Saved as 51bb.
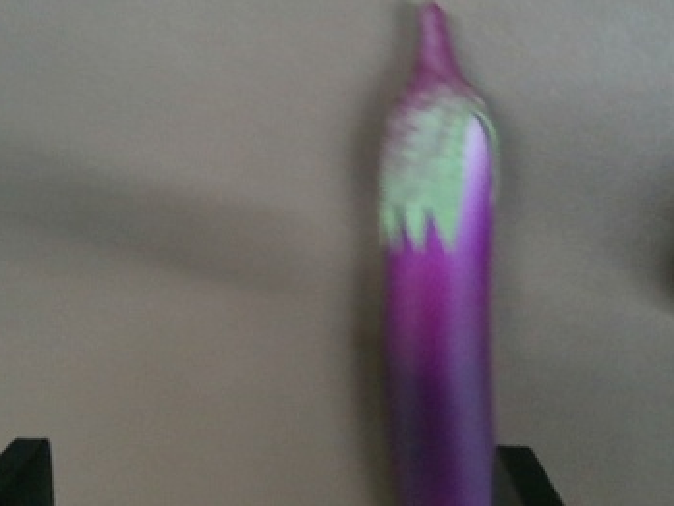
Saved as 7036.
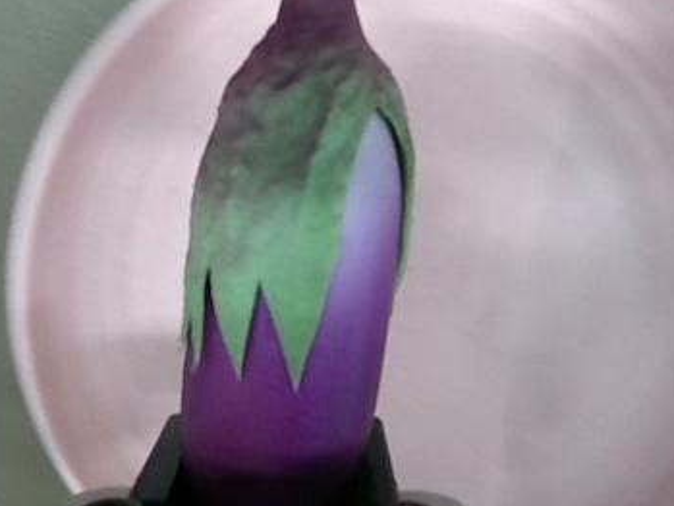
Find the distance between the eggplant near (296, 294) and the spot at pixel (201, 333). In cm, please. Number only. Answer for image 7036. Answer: 1.7
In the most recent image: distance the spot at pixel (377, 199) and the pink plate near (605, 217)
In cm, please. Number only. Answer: 11.4
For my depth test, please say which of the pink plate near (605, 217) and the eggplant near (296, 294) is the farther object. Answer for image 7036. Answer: pink plate
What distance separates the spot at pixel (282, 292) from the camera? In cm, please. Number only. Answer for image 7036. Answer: 10.6
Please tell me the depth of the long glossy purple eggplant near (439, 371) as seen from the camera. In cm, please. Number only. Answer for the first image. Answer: 25.0
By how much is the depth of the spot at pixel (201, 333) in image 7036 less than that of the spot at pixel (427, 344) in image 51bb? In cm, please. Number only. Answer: 13.6
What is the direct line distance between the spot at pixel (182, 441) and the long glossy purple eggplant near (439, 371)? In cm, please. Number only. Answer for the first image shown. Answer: 11.0
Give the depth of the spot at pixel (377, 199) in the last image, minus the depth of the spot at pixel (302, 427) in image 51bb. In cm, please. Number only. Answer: -18.8
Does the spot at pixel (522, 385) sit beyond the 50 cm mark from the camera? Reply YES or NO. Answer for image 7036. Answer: NO
